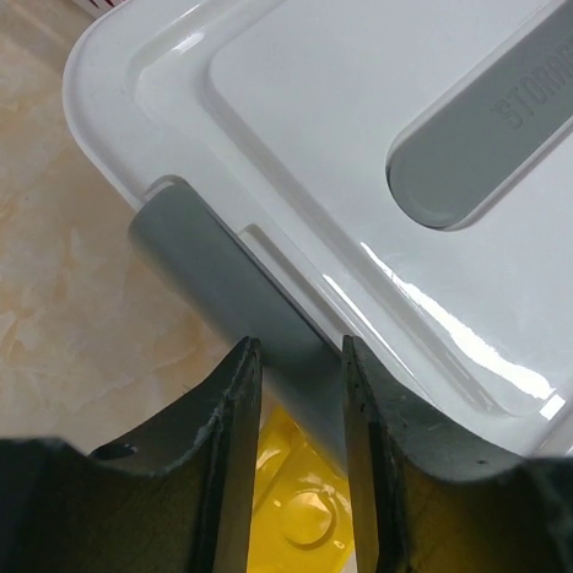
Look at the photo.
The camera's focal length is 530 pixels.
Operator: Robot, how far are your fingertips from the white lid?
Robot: 8.1 centimetres
